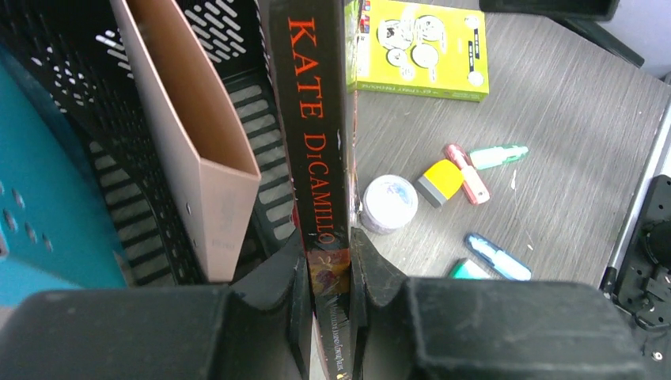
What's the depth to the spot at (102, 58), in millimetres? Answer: 328 mm
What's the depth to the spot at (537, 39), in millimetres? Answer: 525 mm
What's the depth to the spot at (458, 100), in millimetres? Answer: 482 mm
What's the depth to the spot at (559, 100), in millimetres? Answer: 497 mm
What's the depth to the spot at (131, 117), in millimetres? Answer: 370 mm
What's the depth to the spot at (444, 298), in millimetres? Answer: 33 mm
